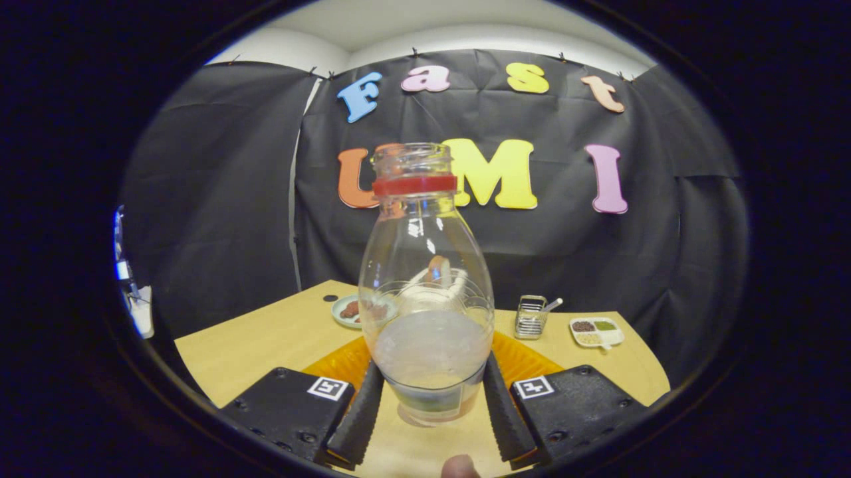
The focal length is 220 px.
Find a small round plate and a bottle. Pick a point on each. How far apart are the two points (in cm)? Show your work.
Small round plate: at (338, 307), depth ≈ 59.5 cm
Bottle: at (423, 284), depth ≈ 8.2 cm
Offset in the image plane ≈ 34.1 cm
Depth offset = 59.5 − 8.2 = 51.3 cm
Total distance = √(offset in the image plane² + depth offset²) = √(34.1² + 51.3²) = 61.6 cm
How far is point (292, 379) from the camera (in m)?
0.06
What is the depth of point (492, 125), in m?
0.67
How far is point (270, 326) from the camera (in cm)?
46.2
